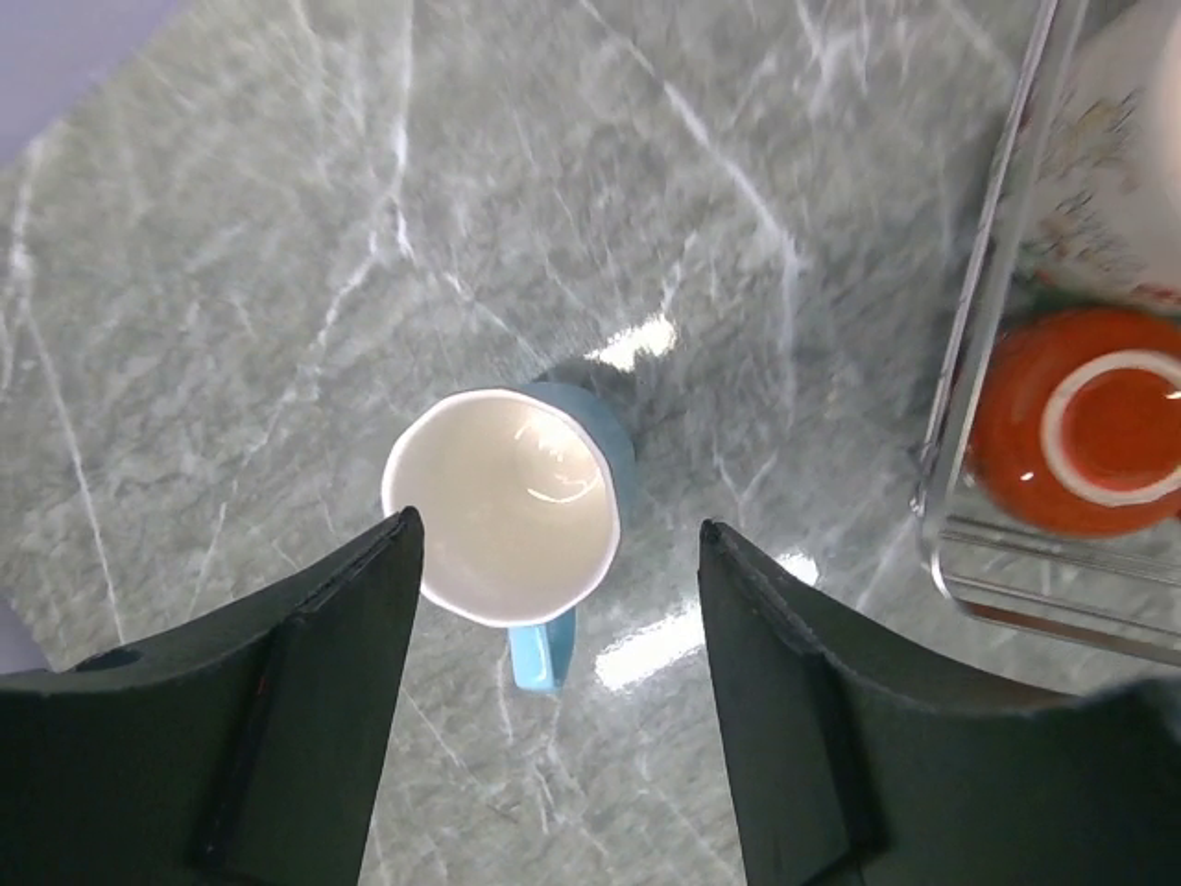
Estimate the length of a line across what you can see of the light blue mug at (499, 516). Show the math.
True size ≈ 8.3 cm
Edge pixels: (385, 470), (611, 562)
Size in pixels = √((611 - 385)² + (562 - 470)²) = 244 px
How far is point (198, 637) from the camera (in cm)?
8.3
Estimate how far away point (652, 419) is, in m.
0.343
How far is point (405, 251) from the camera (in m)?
0.349
